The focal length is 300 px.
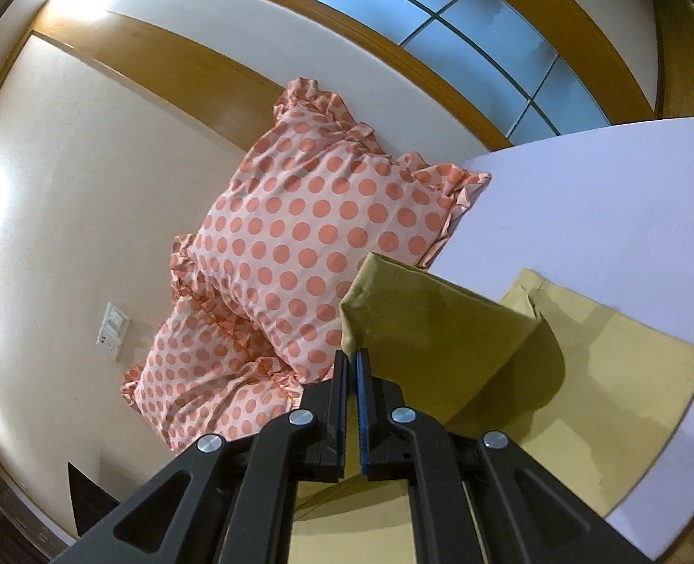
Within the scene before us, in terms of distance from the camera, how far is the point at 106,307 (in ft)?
1.979

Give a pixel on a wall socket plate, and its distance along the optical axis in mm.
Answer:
[113,329], 615 mm

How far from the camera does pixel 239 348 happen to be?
600mm

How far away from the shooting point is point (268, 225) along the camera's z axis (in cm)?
44.4

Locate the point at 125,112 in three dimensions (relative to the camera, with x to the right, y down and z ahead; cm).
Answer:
(-56.6, -43.2, 49.8)

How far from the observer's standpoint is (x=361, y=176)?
418 millimetres

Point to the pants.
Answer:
[616,356]

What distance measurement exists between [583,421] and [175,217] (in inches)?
29.08

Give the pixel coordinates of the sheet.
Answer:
(616, 198)

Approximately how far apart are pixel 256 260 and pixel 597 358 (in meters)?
0.439

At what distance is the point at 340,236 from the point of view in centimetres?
40.6

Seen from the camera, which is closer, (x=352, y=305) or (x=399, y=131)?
(x=352, y=305)

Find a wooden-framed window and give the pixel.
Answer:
(472, 35)

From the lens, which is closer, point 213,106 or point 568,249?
point 568,249

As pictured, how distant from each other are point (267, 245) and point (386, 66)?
492 mm

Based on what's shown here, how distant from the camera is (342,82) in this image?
0.537 m

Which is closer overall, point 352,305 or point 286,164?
point 352,305

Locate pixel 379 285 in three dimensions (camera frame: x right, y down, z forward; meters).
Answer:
(0.015, 0.002, 0.137)

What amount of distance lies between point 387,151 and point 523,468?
61.6cm

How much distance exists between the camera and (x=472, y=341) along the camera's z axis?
0.478 ft

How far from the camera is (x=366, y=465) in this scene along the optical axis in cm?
6.3
